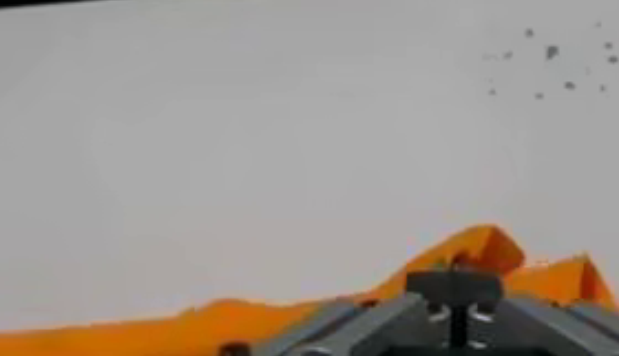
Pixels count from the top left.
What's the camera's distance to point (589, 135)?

0.392 meters

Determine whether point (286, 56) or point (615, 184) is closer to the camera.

point (615, 184)

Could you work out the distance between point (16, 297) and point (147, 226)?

0.072 meters

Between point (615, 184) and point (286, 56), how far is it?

0.272 meters

